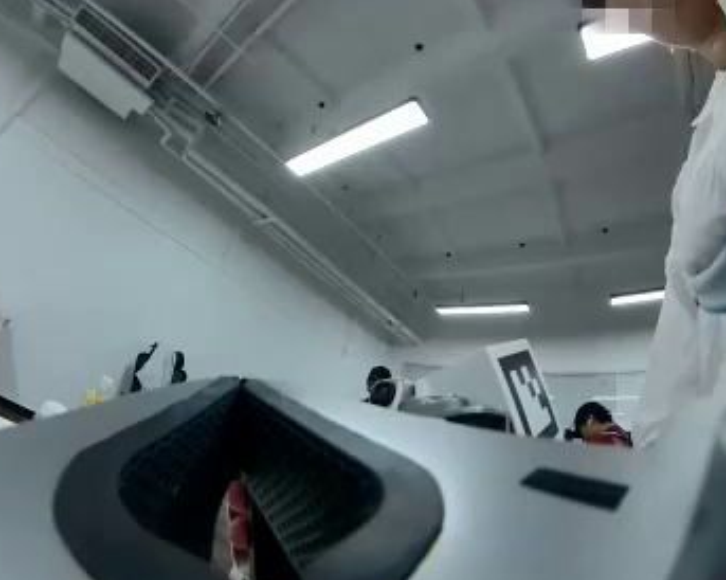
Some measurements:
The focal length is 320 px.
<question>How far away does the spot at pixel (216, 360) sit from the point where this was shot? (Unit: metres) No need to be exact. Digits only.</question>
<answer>3.15</answer>
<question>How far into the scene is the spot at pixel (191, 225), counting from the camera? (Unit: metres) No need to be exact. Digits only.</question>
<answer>2.89</answer>
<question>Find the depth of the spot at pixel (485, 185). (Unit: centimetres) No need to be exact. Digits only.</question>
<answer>358</answer>
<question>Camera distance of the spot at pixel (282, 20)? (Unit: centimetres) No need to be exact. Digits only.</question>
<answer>194</answer>
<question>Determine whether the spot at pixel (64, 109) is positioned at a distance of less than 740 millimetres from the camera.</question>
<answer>No.</answer>
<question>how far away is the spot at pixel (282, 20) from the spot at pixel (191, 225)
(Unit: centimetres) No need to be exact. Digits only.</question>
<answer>216</answer>
